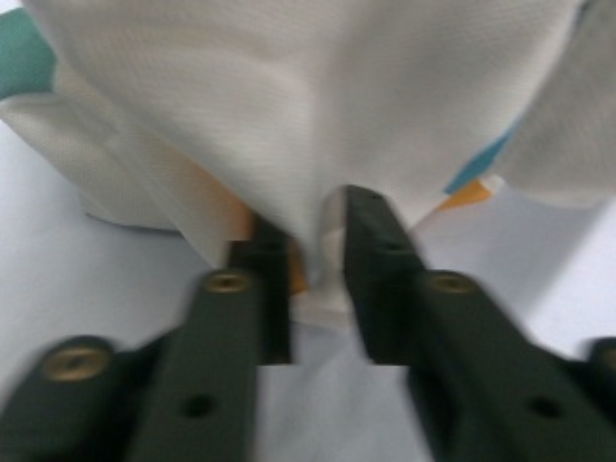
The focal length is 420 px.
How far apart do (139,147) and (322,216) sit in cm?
4.5

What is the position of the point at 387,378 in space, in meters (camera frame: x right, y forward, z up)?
(0.025, 0.131, -0.046)

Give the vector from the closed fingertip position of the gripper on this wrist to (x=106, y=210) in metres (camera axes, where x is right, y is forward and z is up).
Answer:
(-0.063, 0.021, 0.002)

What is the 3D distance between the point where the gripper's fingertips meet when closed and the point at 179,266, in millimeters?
53

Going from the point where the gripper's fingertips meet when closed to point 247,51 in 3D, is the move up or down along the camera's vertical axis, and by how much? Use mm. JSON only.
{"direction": "up", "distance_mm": 31}

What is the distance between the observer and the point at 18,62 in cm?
10.3

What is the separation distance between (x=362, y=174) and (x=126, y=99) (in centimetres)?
6.4

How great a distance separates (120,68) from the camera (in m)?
0.071

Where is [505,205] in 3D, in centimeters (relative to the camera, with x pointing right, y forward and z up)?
(8.0, 17.3, 1.1)

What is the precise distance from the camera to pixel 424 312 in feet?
0.231

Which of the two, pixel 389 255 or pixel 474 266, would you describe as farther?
pixel 474 266

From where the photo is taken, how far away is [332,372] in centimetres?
12.8

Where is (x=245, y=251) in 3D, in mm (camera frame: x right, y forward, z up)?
(-13, 84, -4)

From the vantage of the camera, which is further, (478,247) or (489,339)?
(478,247)

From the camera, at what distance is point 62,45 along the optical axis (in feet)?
0.227

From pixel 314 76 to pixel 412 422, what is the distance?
0.334ft

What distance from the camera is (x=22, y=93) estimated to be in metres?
0.103

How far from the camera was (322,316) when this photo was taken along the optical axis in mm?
129

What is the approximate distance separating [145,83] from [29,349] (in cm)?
8.9

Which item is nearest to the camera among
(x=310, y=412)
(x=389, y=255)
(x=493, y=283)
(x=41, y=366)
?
(x=41, y=366)

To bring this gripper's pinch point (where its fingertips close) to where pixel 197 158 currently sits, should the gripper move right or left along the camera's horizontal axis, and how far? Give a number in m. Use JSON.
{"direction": "left", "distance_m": 0.022}

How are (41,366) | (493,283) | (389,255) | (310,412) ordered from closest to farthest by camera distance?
(41,366)
(389,255)
(310,412)
(493,283)

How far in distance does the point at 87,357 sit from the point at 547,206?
0.177 m

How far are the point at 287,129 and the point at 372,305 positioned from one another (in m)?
0.041

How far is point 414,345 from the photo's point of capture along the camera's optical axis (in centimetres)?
7.6

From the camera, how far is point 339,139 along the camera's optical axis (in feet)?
0.348

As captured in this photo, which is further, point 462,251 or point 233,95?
point 462,251
